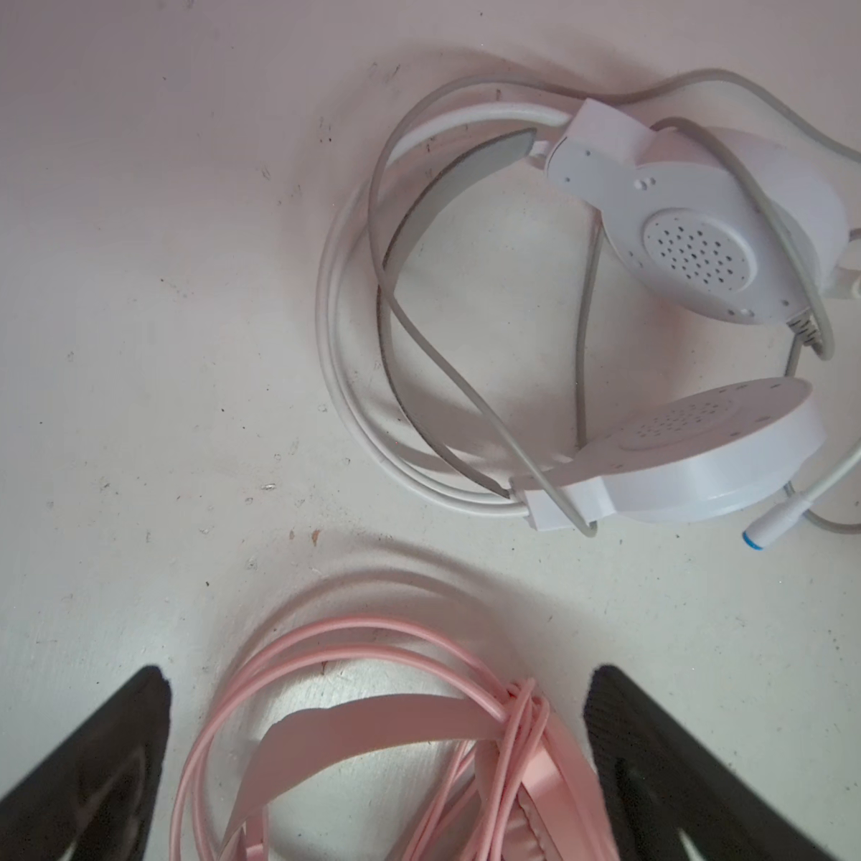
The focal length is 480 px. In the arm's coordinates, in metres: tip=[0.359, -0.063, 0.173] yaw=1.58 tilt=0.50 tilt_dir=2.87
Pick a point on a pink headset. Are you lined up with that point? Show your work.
Pink headset: pixel (534, 814)
Going straight down, the gripper lands at: (326, 529)
Error right in the picture ~ 0.026 m
Error up in the picture ~ -0.013 m
Picture right, in the arm's axes = (cos(yaw), sin(yaw)) = (cos(1.58), sin(1.58)) = (-0.009, 1.000)
Picture up, in the arm's axes = (-sin(yaw), cos(yaw)) = (-1.000, -0.009)
Move = error right * picture right + error up * picture up = 0.026 * (-0.009, 1.000) + (-0.013) * (-1.000, -0.009) = (0.013, 0.026) m
Goal = tip + move = (0.359, -0.063) + (0.013, 0.026) = (0.372, -0.037) m
Length of the move = sqrt(0.013**2 + 0.026**2) = 0.029 m
Lined up (within 0.02 m)? 0.029 >= 0.02, so no
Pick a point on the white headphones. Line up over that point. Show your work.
White headphones: pixel (721, 217)
Going straight down, the gripper lands at: (326, 529)
Error right in the picture ~ 0.153 m
Error up in the picture ~ 0.129 m
Picture right, in the arm's axes = (cos(yaw), sin(yaw)) = (cos(1.58), sin(1.58)) = (-0.009, 1.000)
Picture up, in the arm's axes = (-sin(yaw), cos(yaw)) = (-1.000, -0.009)
Move = error right * picture right + error up * picture up = 0.153 * (-0.009, 1.000) + 0.129 * (-1.000, -0.009) = (-0.130, 0.152) m
Goal = tip + move = (0.359, -0.063) + (-0.130, 0.152) = (0.229, 0.089) m
Length of the move = sqrt((-0.130)**2 + 0.152**2) = 0.200 m
Already lined up (within 0.02 m)? 0.200 >= 0.02, so no
